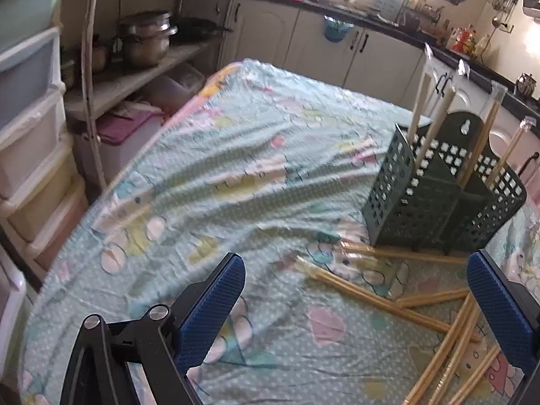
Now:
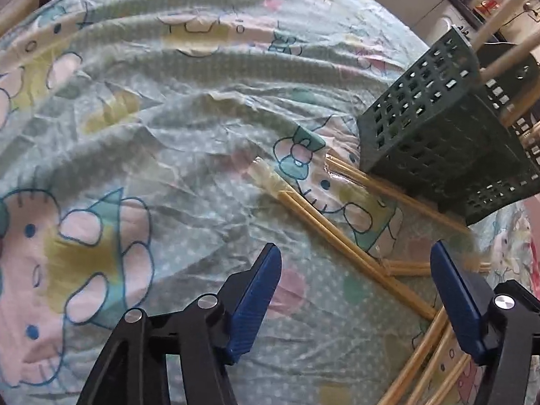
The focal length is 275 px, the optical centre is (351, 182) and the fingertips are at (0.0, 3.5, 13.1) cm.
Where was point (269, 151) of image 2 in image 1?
[304, 251]
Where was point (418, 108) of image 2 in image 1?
[389, 195]
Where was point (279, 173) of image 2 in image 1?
[314, 263]
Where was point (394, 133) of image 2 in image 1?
[382, 215]
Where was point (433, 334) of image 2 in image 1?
[448, 342]
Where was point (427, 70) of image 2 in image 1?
[389, 167]
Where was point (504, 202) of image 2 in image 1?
[495, 228]
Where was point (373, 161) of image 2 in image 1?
[376, 237]
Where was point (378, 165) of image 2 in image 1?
[379, 239]
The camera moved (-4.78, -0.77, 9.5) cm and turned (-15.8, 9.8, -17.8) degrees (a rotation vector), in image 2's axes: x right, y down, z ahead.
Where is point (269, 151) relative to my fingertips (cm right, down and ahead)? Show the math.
Same point in image 1: (304, 251)
Lens distortion: small
With the camera's turn undone = (304, 251) rotated by (15.8, -9.8, 17.8) degrees = (248, 151)
Shift in x = 248 − 269 = -21 px
Pixels from centre = 248 − 351 = -103 px
Depth = (focal length × move right − pixels from centre × move ahead) ÷ shift = (275 × (-4.78) − (-103) × 9.5) ÷ (-21) = (-1314.5 − (-978.5)) ÷ (-21) = -336 ÷ (-21) = 16.0 cm
Right of the camera ≈ -5.0 cm
Down from the camera ≈ -1.9 cm
Offset = (right, down, depth) − fingertips = (-5.0, -1.9, 16.0) − (0.0, 3.5, 13.1) = (-5.0, -5.4, 2.9) cm
Between the fingers? no
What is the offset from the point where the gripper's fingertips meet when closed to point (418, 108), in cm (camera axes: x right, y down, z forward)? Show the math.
Same point in image 1: (389, 195)
Lens distortion: small
With the camera's turn undone = (389, 195) rotated by (15.8, -9.8, 17.8) degrees = (349, 123)
Shift in x = 349 − 418 = -69 px
Pixels from centre = 349 − 351 = -2 px
Depth = (focal length × move right − pixels from centre × move ahead) ÷ shift = (275 × (-4.78) − (-2) × 9.5) ÷ (-69) = (-1314.5 − (-19)) ÷ (-69) = -1295.5 ÷ (-69) = 18.8 cm
Right of the camera ≈ 4.7 cm
Down from the camera ≈ -5.3 cm
Offset = (right, down, depth) − fingertips = (4.7, -5.3, 18.8) − (0.0, 3.5, 13.1) = (4.7, -8.8, 5.7) cm
Between the fingers? no
